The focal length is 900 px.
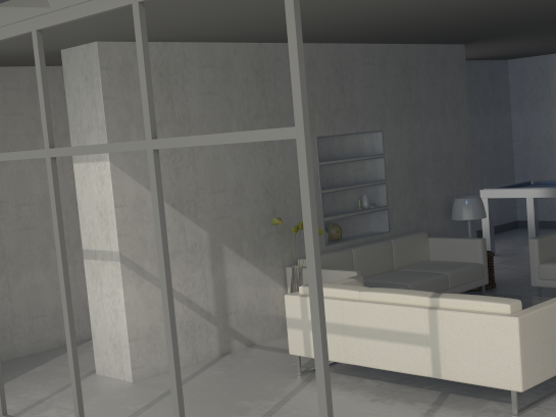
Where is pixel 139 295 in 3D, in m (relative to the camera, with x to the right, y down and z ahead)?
(-1.03, 0.65, 6.72)

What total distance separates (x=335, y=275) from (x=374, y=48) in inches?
97.6

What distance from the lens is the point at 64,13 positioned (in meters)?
4.81

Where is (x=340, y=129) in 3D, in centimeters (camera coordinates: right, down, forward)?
(57, -72, 829)

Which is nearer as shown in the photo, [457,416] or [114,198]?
[457,416]

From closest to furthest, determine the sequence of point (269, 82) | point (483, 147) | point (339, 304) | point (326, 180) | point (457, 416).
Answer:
point (457, 416)
point (339, 304)
point (269, 82)
point (326, 180)
point (483, 147)

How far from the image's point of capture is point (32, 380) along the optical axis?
22.9 ft

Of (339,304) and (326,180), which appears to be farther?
(326,180)

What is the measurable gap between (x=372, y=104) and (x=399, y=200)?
3.27 feet

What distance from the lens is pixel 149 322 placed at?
6788mm

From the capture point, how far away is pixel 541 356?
17.4ft

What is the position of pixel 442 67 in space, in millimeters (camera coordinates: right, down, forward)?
(1701, -1458, 9409)

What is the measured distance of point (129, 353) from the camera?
666cm

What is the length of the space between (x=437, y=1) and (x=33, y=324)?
4.45m

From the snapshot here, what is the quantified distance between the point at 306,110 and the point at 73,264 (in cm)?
501

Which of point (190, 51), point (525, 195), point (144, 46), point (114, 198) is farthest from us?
point (525, 195)

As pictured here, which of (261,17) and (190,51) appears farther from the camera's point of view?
(190,51)

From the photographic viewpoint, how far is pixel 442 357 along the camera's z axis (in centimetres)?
553

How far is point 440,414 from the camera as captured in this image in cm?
537

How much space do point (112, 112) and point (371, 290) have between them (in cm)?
227

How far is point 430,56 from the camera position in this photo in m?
9.26

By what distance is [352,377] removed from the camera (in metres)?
6.31

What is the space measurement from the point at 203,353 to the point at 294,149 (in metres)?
1.96
